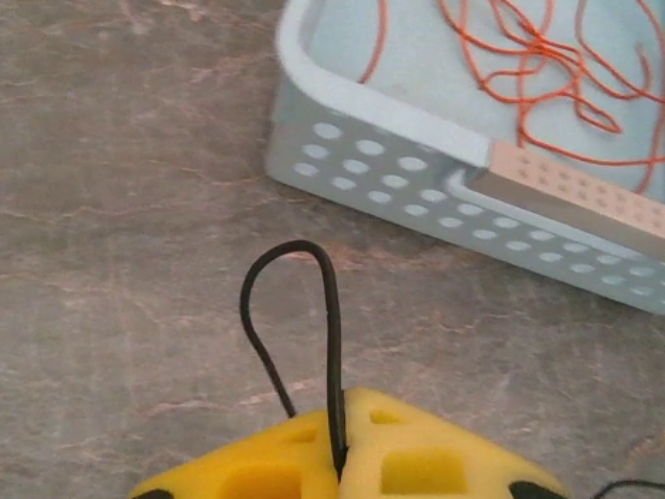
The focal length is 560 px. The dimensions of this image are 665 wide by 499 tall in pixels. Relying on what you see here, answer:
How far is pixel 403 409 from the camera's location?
0.261 feet

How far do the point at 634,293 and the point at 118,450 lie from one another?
20.4 cm

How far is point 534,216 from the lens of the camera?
0.590 feet

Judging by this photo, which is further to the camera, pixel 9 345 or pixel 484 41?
pixel 484 41

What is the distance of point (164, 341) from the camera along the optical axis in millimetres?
195

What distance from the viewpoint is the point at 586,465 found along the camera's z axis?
0.222 metres

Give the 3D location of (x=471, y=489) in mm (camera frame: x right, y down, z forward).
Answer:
(15, 26, 62)

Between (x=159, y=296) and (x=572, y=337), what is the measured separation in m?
0.170

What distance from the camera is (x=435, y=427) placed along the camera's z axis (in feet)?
0.241

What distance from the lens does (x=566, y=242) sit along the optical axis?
0.654 ft

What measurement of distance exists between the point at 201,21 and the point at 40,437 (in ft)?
0.568

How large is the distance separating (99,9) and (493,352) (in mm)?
216

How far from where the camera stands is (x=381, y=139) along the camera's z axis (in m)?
0.160

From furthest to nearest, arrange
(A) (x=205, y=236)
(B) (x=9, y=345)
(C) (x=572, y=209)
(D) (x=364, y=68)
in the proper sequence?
(D) (x=364, y=68) → (A) (x=205, y=236) → (B) (x=9, y=345) → (C) (x=572, y=209)

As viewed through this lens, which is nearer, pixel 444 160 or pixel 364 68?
pixel 444 160

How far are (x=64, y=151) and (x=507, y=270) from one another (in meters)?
0.184

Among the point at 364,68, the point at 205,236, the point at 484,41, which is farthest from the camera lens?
the point at 484,41

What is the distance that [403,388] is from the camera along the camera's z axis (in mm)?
212

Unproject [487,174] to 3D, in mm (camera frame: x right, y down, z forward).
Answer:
(42, -20, 150)

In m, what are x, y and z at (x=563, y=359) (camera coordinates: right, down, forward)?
(0.097, 0.046, 0.234)

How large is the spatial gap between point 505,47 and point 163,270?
20.1 centimetres

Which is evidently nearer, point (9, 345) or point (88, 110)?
point (9, 345)

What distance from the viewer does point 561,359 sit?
0.767 feet
